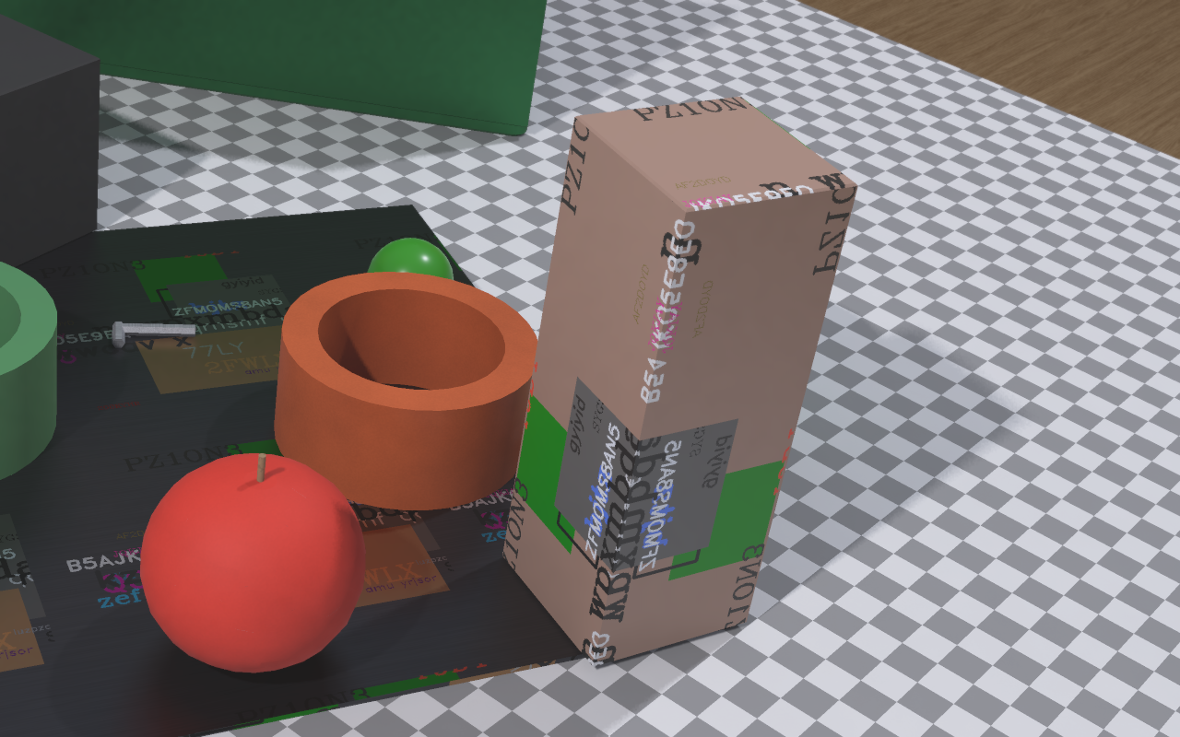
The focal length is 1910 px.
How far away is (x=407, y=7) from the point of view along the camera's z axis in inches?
39.74

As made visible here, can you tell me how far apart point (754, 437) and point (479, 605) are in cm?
12.6

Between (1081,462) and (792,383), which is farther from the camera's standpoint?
(1081,462)

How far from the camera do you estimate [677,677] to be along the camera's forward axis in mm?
701

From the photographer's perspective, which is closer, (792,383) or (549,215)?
(792,383)

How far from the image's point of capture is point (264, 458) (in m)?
0.636

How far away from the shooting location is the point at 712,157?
0.629 m

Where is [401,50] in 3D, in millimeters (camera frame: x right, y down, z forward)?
(-101, -171, 1026)

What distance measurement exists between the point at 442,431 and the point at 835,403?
0.720 ft

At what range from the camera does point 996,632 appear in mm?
753

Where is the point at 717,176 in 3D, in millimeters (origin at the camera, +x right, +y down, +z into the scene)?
(41, -62, 618)

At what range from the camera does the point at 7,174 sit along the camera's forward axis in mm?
834

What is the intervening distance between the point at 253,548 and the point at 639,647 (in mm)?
156

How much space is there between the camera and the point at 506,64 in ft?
3.376

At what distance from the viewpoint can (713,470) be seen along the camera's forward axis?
670 millimetres

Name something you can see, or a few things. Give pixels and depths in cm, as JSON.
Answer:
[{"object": "hex key", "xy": [148, 331], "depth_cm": 83.1}, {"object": "box", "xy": [670, 368], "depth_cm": 63.0}]

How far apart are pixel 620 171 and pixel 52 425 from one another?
0.275 metres

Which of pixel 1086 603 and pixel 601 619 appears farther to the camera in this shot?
pixel 1086 603
